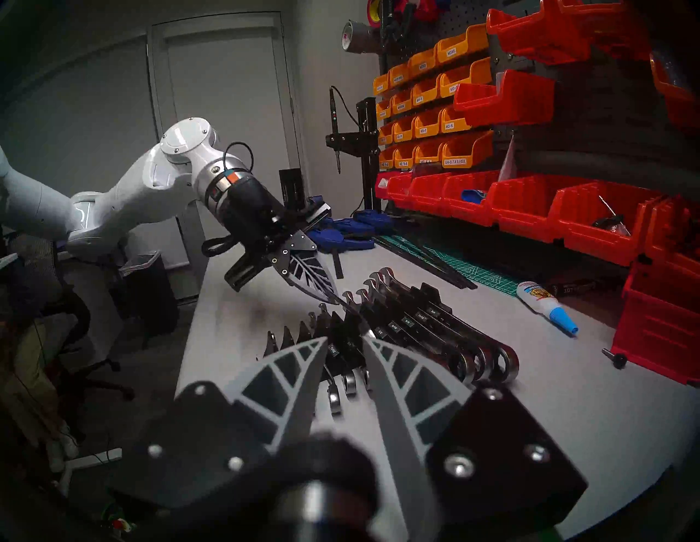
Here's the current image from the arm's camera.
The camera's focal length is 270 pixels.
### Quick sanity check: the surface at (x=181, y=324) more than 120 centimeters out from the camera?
yes

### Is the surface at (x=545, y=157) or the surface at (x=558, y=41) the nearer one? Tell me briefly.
The surface at (x=558, y=41) is the nearer one.

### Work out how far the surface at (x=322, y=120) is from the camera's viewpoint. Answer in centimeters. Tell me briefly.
Approximately 164.9 centimeters.

